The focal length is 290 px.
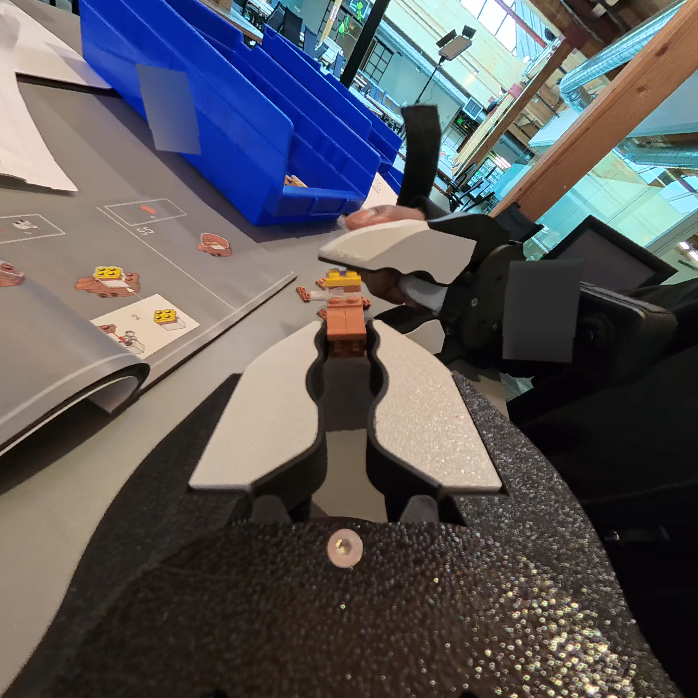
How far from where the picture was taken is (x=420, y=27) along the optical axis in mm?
4662

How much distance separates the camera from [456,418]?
0.258ft

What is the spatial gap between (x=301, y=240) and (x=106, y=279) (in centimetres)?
21.1

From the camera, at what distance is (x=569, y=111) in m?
4.77

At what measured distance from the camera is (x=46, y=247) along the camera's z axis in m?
0.16

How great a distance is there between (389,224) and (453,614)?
0.14 metres

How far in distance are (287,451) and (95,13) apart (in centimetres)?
46.3

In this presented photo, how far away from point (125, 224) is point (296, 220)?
187 mm

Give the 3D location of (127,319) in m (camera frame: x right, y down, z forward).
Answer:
(-0.122, -0.016, 0.162)

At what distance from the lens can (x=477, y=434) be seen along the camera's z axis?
0.07m

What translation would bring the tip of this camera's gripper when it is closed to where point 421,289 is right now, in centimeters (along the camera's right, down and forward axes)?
(4.7, -2.7, 4.3)

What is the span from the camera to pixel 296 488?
0.07 m

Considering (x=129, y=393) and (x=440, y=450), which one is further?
(x=129, y=393)

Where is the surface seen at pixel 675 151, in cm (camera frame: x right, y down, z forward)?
(383.5, -232.0, 343.8)

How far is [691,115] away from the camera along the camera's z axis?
111.04 inches

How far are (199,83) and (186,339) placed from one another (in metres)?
0.25

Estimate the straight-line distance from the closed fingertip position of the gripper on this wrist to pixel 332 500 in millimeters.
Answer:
101

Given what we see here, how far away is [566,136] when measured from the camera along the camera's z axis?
52.17 inches

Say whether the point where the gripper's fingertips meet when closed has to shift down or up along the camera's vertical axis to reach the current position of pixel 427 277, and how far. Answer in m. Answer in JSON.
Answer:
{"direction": "up", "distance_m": 0.029}

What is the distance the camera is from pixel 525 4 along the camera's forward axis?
391.1 centimetres

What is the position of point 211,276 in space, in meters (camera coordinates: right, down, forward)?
(-0.104, -0.054, 0.221)

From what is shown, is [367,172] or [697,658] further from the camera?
[367,172]

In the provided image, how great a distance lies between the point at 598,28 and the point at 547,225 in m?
2.35

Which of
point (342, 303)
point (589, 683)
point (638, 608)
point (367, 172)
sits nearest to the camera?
point (589, 683)

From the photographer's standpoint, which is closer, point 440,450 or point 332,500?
point 440,450

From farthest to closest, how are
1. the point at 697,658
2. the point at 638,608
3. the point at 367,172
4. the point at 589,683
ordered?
1. the point at 367,172
2. the point at 638,608
3. the point at 697,658
4. the point at 589,683

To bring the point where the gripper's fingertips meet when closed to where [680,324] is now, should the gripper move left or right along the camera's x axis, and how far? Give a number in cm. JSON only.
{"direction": "right", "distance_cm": 29.6}
